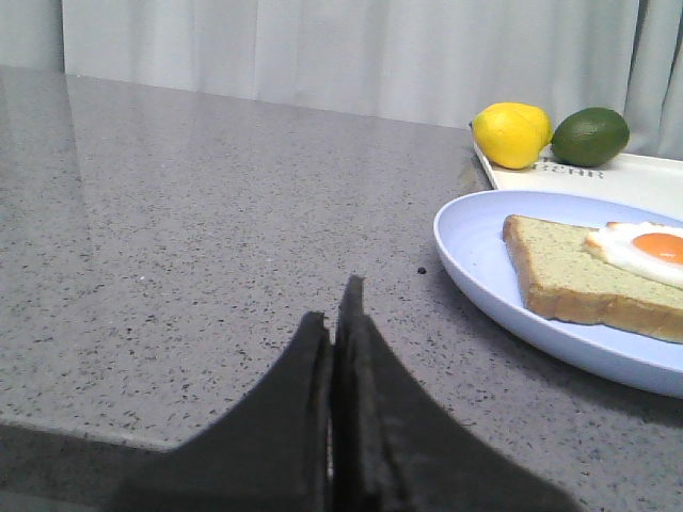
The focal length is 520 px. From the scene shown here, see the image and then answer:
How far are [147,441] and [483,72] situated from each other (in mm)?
669

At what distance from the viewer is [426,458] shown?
65mm

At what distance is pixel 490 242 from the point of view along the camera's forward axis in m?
0.37

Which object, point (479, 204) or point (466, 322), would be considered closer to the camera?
point (466, 322)

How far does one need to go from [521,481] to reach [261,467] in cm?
3.0

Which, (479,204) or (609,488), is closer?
(609,488)

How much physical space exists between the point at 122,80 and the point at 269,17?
25.1 centimetres

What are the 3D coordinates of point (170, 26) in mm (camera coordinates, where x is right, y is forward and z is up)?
(-243, 745, 291)

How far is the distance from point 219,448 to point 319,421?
0.076ft

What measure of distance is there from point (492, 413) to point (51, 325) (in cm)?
20.4

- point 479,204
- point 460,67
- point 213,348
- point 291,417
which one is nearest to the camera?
point 291,417

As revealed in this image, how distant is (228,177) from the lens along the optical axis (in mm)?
462

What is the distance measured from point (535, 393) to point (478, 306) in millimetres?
55

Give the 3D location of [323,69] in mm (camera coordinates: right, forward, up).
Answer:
(-26, 745, 231)

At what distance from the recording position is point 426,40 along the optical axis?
724 millimetres

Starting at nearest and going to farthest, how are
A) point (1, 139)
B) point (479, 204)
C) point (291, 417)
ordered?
1. point (291, 417)
2. point (479, 204)
3. point (1, 139)

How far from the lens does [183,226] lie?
1.179 feet

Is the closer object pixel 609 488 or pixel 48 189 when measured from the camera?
pixel 609 488

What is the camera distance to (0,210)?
35.2 cm

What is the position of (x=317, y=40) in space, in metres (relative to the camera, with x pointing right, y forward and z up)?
(-0.034, 0.726, 0.266)

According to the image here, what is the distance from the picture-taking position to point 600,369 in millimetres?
234

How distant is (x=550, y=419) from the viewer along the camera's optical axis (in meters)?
0.23

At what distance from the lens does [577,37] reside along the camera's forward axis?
69.9 cm
